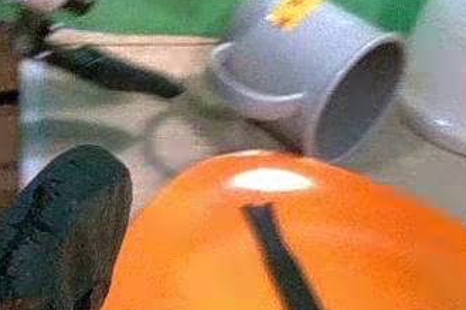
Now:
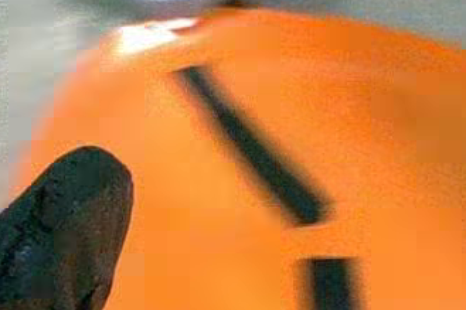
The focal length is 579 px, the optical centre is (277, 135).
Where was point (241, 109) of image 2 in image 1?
[292, 256]
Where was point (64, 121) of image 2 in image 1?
[141, 236]
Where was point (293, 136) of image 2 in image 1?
[334, 294]
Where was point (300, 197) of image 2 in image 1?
out of view
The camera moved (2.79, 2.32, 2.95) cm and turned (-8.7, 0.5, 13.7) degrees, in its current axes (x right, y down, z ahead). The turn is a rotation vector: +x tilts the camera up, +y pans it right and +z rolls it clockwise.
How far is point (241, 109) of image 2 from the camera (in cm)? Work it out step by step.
In image 1: (292, 256)
Lens distortion: small
Corrected for the turn = (292, 256) rotated by (8.7, -0.5, -13.7) degrees = (304, 161)
Disparity in x = 304 - 241 = 63 px
Pixels from centre = 304 - 277 = 27 px
Depth = (focal length × move right - pixels from centre × move ahead) / disparity = (579 × 2.79 - 27 × 2.95) / 63 = (1615.41 - 79.65) / 63 = 1535.76 / 63 = 24.4 cm
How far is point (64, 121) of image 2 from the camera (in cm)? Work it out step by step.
In image 1: (141, 236)
Lens distortion: small
Corrected for the turn = (141, 236) rotated by (8.7, -0.5, -13.7) degrees = (155, 177)
Disparity in x = 155 - 64 = 91 px
Pixels from centre = 155 - 277 = -122 px
Depth = (focal length × move right - pixels from centre × move ahead) / disparity = (579 × 2.79 - (-122) × 2.95) / 91 = (1615.41 - (-359.9)) / 91 = 1975.31 / 91 = 21.7 cm
